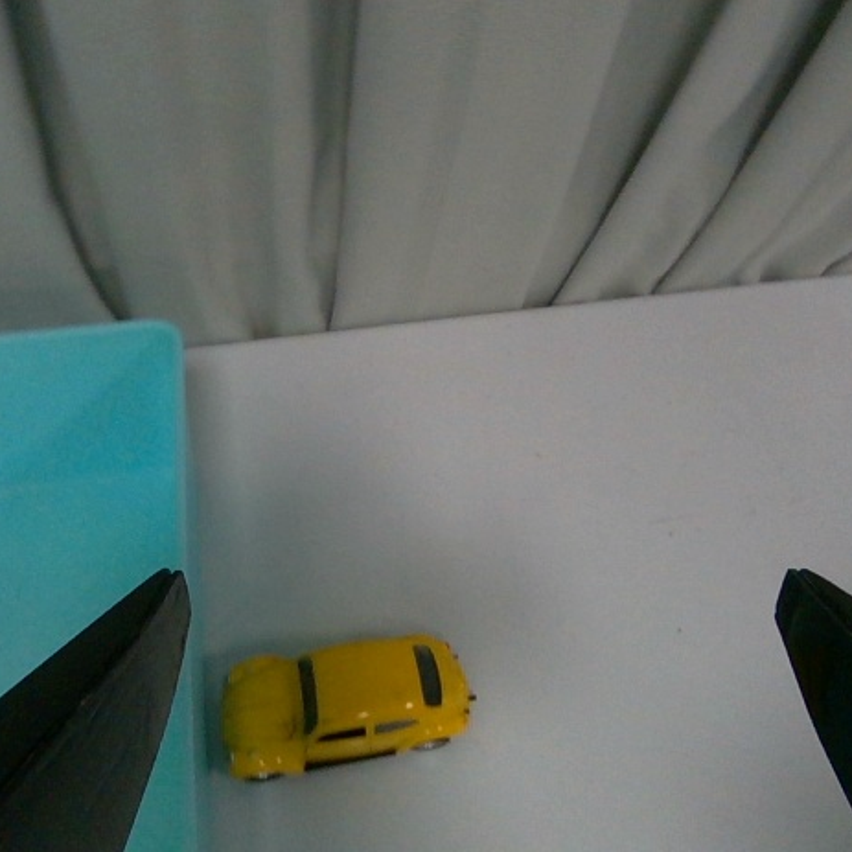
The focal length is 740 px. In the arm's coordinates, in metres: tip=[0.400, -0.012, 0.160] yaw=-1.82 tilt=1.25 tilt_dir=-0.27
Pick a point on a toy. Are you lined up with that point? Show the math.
Toy: at (359, 700)
Where the gripper would land if lowered vertically: below the picture
Offset right in the picture ≈ -0.013 m
Offset up in the picture ≈ 0.059 m
Picture right, in the arm's axes = (cos(yaw), sin(yaw)) = (cos(-1.82), sin(-1.82)) = (-0.247, -0.969)
Picture up, in the arm's axes = (-sin(yaw), cos(yaw)) = (0.969, -0.247)
Move = offset right * picture right + offset up * picture up = -0.013 * (-0.247, -0.969) + 0.059 * (0.969, -0.247) = (0.060, -0.002) m
Goal = tip + move = (0.400, -0.012) + (0.060, -0.002) = (0.460, -0.014) m
Length of the move = sqrt(0.060^2 + (-0.002)^2) = 0.060 m
Lined up (within 0.02 m)? 0.060 >= 0.02, so no
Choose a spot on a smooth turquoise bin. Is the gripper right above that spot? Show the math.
Smooth turquoise bin: at (4, 473)
Where the gripper would land if lowered vertically: below the picture
Offset right in the picture ≈ -0.192 m
Offset up in the picture ≈ 0.167 m
Picture right, in the arm's axes = (cos(yaw), sin(yaw)) = (cos(-1.82), sin(-1.82)) = (-0.247, -0.969)
Picture up, in the arm's axes = (-sin(yaw), cos(yaw)) = (0.969, -0.247)
Move = offset right * picture right + offset up * picture up = -0.192 * (-0.247, -0.969) + 0.167 * (0.969, -0.247) = (0.209, 0.145) m
Goal = tip + move = (0.400, -0.012) + (0.209, 0.145) = (0.609, 0.133) m
Length of the move = sqrt(0.209^2 + 0.145^2) = 0.254 m
Lined up (within 0.02 m)? 0.254 >= 0.02, so no
